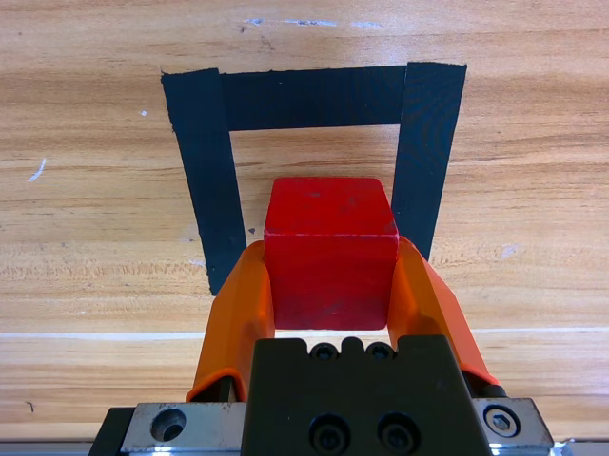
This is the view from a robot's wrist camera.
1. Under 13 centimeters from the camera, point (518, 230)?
no
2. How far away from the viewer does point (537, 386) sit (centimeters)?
The depth is 22.3 centimeters.
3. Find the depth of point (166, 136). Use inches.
Estimated at 5.5 inches.
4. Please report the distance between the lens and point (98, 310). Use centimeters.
Its depth is about 19.2 centimeters.
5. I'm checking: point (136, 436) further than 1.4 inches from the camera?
yes
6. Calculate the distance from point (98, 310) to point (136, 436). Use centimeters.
They're about 14.2 centimeters apart.
